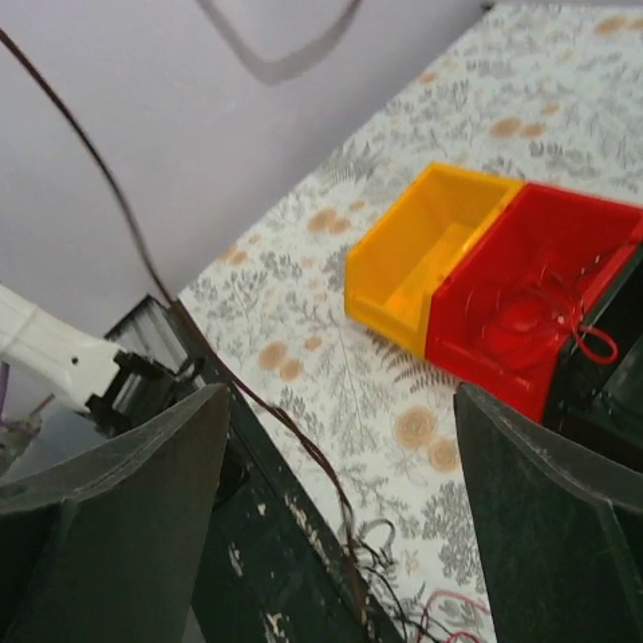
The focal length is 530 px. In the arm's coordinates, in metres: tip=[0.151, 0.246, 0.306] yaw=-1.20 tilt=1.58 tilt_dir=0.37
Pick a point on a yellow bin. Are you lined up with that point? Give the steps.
Yellow bin: at (397, 267)
Where the gripper would land, going straight down: (551, 612)
Gap right in the image: about -0.075 m
Gap up in the image: about 0.337 m
Image right, in the arm's axes = (cos(yaw), sin(yaw)) = (cos(-1.20), sin(-1.20)) = (0.362, -0.932)
Image up, in the arm's axes = (-sin(yaw), cos(yaw)) = (0.932, 0.362)
Move = gap right * image right + gap up * image up = -0.075 * (0.362, -0.932) + 0.337 * (0.932, 0.362) = (0.287, 0.192) m
Target = tip + move = (0.151, 0.246) + (0.287, 0.192) = (0.438, 0.438) m
Length of the move = sqrt(0.287^2 + 0.192^2) = 0.345 m
Lined up (within 0.02 m)? 0.345 >= 0.02, so no
